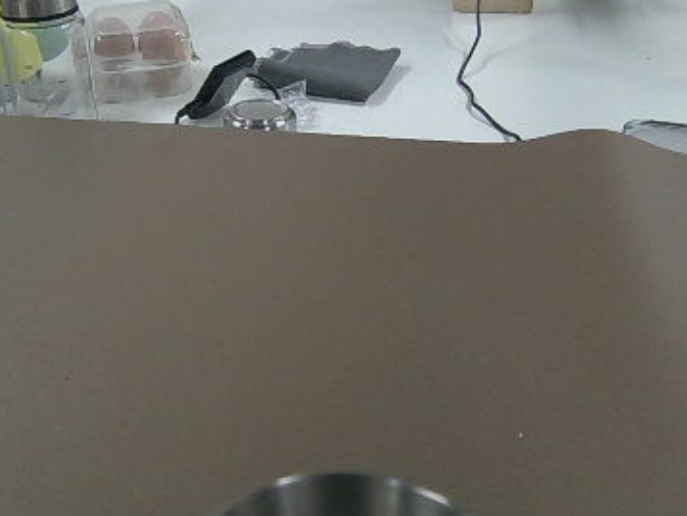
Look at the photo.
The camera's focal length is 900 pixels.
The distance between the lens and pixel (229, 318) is 36.5 cm.
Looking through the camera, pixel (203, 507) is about 28.3 cm away.
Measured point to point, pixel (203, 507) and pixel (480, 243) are 18.9 cm apart.
